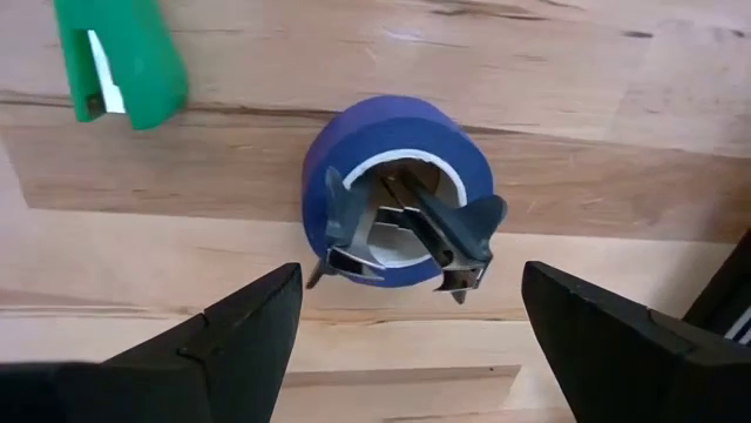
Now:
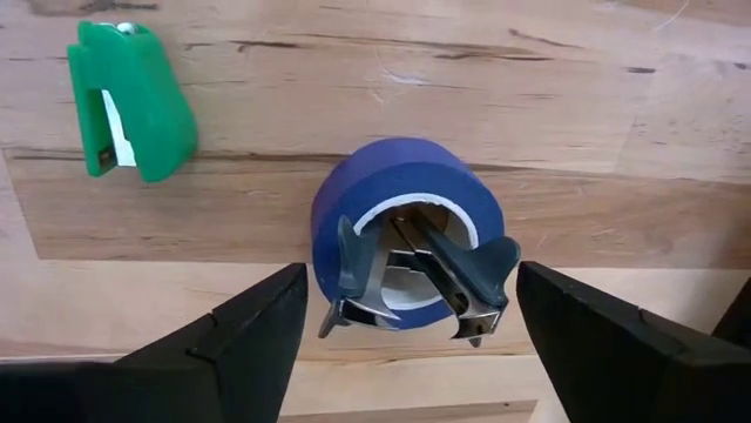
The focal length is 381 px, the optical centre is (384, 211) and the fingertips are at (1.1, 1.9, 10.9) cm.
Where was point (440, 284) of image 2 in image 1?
[428, 243]
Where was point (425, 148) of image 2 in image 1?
[417, 106]
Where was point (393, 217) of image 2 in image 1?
[384, 176]
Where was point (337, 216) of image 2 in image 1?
[325, 167]
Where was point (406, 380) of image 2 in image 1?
[395, 340]
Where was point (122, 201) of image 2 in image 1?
[112, 150]
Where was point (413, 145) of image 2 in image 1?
[405, 102]
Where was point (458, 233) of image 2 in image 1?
[447, 192]
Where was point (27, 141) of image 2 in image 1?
[13, 86]
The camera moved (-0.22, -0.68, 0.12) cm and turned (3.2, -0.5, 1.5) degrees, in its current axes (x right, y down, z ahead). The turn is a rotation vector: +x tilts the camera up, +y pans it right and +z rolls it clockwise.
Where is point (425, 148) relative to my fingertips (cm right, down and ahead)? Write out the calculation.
Same point in image 1: (417, 106)
Lens distortion: small
With the camera's turn undone = (417, 106) rotated by (-3.2, 0.5, -1.5) degrees = (417, 128)
Parallax in y = 128 - 148 = -20 px
Pixels from centre = 128 - 211 = -83 px
Depth = (focal length × move down - pixels from centre × move ahead) / parallax = (381 × (-0.68) - (-83) × 0.12) / (-20) = (-259.08 - (-9.96)) / (-20) = -249.12 / (-20) = 12.5 cm
Right of the camera = (x - centre x) × depth / focal length = (425 - 384) × 12.5 / 381 = 1.3 cm
Down from the camera = (y - centre y) × depth / focal length = (148 - 211) × 12.5 / 381 = -2.1 cm
Offset = (right, down, depth) - fingertips = (1.3, -2.1, 12.5) - (1.1, 1.9, 10.9) = (0.2, -4.0, 1.6) cm
If I closed now, would that point be between the fingertips? no
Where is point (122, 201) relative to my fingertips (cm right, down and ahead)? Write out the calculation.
Same point in image 1: (112, 150)
Lens distortion: small
With the camera's turn undone = (112, 150) rotated by (-3.2, 0.5, -1.5) degrees = (118, 179)
Parallax in y = 179 - 201 = -22 px
Pixels from centre = 179 - 211 = -32 px
Depth = (focal length × move down - pixels from centre × move ahead) / parallax = (381 × (-0.68) - (-32) × 0.12) / (-22) = (-259.08 - (-3.84)) / (-22) = -255.24 / (-22) = 11.6 cm
Right of the camera = (x - centre x) × depth / focal length = (122 - 384) × 11.6 / 381 = -8.0 cm
Down from the camera = (y - centre y) × depth / focal length = (201 - 211) × 11.6 / 381 = -0.3 cm
Offset = (right, down, depth) - fingertips = (-8.0, -0.3, 11.6) - (1.1, 1.9, 10.9) = (-9.1, -2.2, 0.7) cm
If I closed now, would that point be between the fingertips? no
